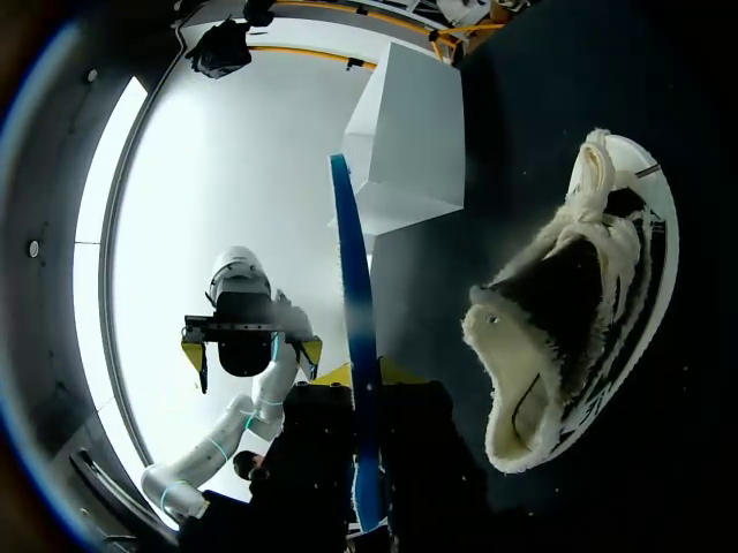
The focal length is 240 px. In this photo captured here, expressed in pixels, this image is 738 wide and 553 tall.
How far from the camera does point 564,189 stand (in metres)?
0.159

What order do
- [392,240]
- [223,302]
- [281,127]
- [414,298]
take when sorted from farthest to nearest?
[281,127] > [392,240] > [414,298] > [223,302]

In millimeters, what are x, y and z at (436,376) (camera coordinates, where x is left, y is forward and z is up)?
(-95, 322, -148)

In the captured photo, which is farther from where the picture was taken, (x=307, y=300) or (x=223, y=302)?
(x=307, y=300)

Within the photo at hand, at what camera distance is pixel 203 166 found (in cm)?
117.9

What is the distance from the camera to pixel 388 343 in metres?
0.508

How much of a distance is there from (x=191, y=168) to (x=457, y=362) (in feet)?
5.684

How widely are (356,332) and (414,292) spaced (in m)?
0.351

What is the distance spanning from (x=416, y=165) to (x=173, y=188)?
163.9 cm

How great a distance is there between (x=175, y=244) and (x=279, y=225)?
72.0 cm

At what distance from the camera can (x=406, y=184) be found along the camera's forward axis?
286mm

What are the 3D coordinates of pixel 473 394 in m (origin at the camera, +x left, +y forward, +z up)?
(-0.121, 0.243, -0.142)

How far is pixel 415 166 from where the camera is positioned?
11.33 inches

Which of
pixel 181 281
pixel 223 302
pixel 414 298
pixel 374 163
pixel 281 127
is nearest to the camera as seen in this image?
pixel 223 302

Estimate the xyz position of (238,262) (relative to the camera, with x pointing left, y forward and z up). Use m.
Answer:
(0.190, 0.313, 0.017)

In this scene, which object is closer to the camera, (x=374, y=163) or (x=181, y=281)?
(x=374, y=163)

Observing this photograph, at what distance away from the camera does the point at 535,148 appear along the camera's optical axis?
0.188 meters

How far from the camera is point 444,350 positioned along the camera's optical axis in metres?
0.316

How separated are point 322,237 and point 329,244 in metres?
0.061

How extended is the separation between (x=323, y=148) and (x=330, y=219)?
1.573 feet

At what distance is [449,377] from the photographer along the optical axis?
295mm

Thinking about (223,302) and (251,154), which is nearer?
(223,302)

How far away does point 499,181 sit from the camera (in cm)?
24.6
